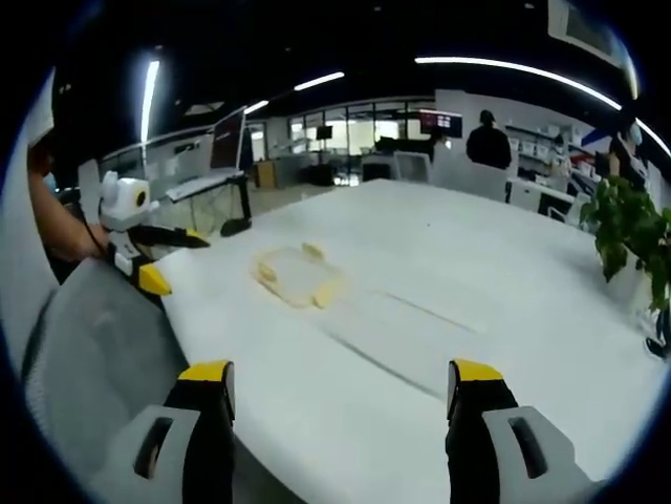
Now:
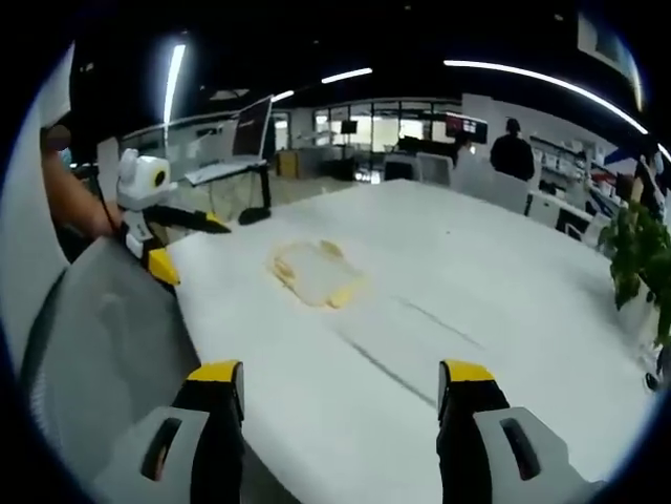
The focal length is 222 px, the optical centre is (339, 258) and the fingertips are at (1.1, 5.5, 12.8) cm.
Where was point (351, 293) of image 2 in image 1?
[335, 292]
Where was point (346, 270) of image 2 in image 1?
[329, 270]
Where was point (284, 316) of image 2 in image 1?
[271, 319]
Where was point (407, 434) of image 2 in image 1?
[406, 426]
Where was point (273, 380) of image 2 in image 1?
[263, 380]
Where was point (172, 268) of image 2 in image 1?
[163, 280]
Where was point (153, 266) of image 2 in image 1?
[144, 280]
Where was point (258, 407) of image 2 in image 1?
[250, 407]
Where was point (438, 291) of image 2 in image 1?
[423, 282]
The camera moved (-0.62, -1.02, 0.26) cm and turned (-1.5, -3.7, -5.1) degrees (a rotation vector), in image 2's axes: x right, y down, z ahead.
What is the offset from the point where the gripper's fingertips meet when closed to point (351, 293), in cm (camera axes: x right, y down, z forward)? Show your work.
Match in image 1: (335, 292)
Lens distortion: small
With the camera's turn undone = (335, 292) rotated by (1.5, 3.7, 5.1) degrees = (347, 286)
Shift in y = 286 - 293 = -7 px, too small to triangulate
Depth: about 33.1 cm
Right of the camera = (x - centre x) * depth / focal length = (351 - 339) * 33.1 / 222 = 1.8 cm
Down from the camera = (y - centre y) * depth / focal length = (293 - 258) * 33.1 / 222 = 5.2 cm
From the fingertips = (right, down, depth) - fingertips = (1.8, 5.2, 33.1) - (1.1, 5.5, 12.8) = (0.7, -0.3, 20.3) cm
Between the fingers? no
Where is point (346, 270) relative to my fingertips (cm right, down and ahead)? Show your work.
Match in image 1: (329, 270)
Lens distortion: small
With the camera's turn undone = (329, 270) rotated by (1.5, 3.7, 5.1) degrees = (343, 264)
Shift in y = 264 - 270 = -6 px, too small to triangulate
Depth: about 38.5 cm
Right of the camera = (x - centre x) * depth / focal length = (346 - 339) * 38.5 / 222 = 1.2 cm
Down from the camera = (y - centre y) * depth / focal length = (270 - 258) * 38.5 / 222 = 2.1 cm
From the fingertips = (right, down, depth) - fingertips = (1.2, 2.1, 38.5) - (1.1, 5.5, 12.8) = (0.1, -3.4, 25.7) cm
Between the fingers? no
